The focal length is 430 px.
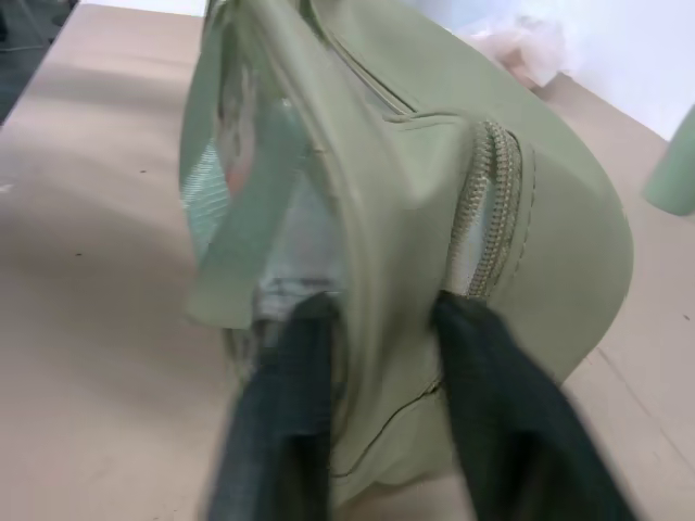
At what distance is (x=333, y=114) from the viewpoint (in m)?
0.092

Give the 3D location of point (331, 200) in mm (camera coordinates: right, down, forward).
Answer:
(-2, -12, 84)

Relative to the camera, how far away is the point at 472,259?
99 millimetres

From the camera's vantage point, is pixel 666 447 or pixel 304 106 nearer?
pixel 304 106

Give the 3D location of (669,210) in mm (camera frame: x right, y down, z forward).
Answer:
(348, -58, 452)

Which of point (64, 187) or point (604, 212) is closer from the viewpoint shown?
point (604, 212)

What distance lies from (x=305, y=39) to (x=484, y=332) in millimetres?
82

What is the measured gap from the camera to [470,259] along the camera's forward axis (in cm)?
9.8

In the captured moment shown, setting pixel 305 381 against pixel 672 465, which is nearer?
pixel 305 381

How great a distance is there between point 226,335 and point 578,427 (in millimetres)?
174

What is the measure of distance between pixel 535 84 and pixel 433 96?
623 millimetres

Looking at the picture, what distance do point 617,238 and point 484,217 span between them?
0.150ft

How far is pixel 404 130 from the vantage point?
0.101m

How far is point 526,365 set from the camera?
0.071 meters

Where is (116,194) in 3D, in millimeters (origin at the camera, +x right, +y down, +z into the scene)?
(-154, -47, 288)

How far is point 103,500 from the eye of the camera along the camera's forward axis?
6.27 inches

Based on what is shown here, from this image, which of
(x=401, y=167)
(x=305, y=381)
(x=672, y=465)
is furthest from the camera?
(x=672, y=465)

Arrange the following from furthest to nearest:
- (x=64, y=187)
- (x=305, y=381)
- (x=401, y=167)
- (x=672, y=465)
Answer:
1. (x=64, y=187)
2. (x=672, y=465)
3. (x=401, y=167)
4. (x=305, y=381)

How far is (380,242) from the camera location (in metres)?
0.081

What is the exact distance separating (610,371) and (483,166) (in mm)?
225

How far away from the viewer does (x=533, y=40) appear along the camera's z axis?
644 mm

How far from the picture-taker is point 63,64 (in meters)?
0.426

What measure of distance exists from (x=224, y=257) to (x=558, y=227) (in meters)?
0.099
